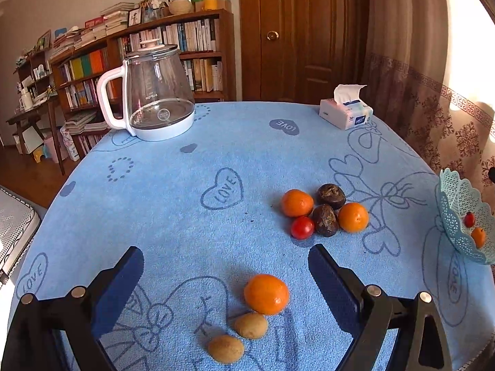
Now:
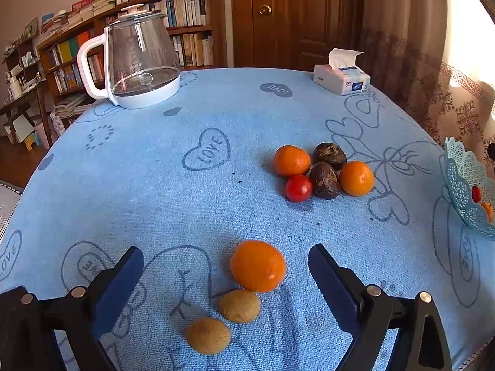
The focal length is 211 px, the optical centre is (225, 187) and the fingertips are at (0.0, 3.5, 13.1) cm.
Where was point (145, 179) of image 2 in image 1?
[168, 215]
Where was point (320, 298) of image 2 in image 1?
[317, 318]
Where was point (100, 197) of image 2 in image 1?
[124, 230]
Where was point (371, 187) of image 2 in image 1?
[366, 224]
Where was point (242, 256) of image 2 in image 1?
[253, 285]
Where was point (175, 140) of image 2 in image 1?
[192, 178]
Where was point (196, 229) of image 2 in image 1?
[215, 262]
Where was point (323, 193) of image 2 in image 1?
[323, 232]
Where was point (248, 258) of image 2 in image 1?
[259, 286]
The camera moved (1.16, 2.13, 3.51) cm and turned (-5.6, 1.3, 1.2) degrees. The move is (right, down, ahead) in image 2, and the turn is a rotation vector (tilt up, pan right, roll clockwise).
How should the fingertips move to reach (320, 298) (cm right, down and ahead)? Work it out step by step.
Match in image 1: (317, 318)
Lens distortion: too large to triangulate
Depth ~ 13.7 cm
Right of the camera ~ 7.4 cm
Down from the camera ~ 8.7 cm
Offset = (right, down, depth) - fingertips = (7.4, 8.7, 13.7) - (0.0, 3.5, 13.1) = (7.4, 5.2, 0.6) cm
If I closed now, would that point be between the fingertips? no
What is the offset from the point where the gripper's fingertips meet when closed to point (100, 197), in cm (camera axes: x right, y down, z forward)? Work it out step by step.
Match in image 1: (124, 230)
Lens distortion: too large to triangulate
Depth ~ 21.3 cm
Right of the camera ~ -14.5 cm
Down from the camera ~ 1.2 cm
Offset = (right, down, depth) - fingertips = (-14.5, 1.2, 21.3) - (0.0, 3.5, 13.1) = (-14.5, -2.3, 8.2) cm
If I closed now, would that point be between the fingertips? no
